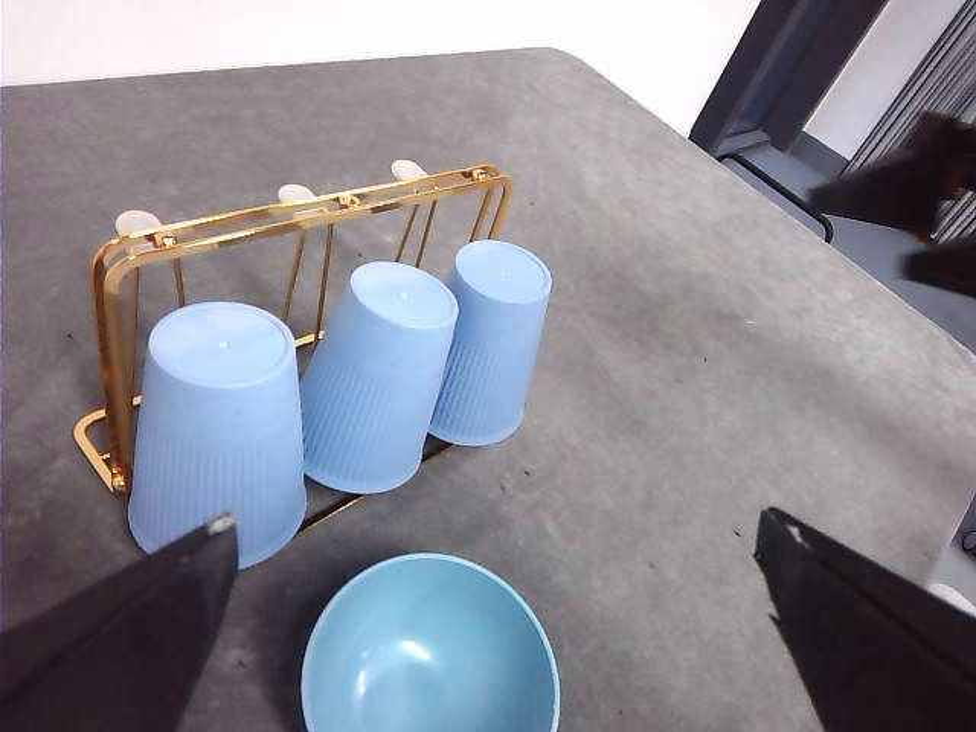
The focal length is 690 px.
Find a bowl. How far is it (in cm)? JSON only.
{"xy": [424, 644], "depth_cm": 36.7}
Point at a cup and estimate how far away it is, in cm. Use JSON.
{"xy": [218, 430], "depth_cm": 28.8}
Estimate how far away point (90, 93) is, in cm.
61.9
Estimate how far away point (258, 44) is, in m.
0.732
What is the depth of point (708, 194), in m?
0.907
